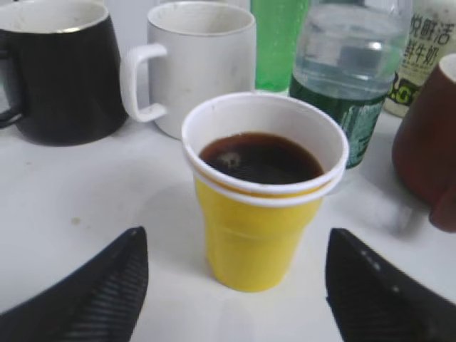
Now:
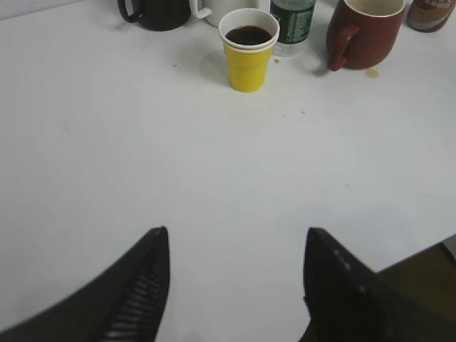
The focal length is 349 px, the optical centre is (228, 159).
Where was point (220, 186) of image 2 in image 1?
out of view
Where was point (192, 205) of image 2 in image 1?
out of view
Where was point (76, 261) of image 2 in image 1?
out of view
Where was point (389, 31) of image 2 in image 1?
out of view
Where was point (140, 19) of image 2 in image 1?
[19, 124]
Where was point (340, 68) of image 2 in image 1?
[443, 220]
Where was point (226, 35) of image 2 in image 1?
[202, 154]
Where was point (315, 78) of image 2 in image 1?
[400, 243]
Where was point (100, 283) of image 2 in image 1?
on the gripper
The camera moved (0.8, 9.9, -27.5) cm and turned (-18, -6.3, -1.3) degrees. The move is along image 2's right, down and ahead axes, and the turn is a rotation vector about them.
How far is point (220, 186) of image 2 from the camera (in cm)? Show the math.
Match in image 1: out of view, so can't triangulate
Depth by eye ≈ 38.6 cm
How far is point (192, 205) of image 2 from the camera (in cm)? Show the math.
Match in image 1: out of view, so can't triangulate
Depth by eye ≈ 37.3 cm
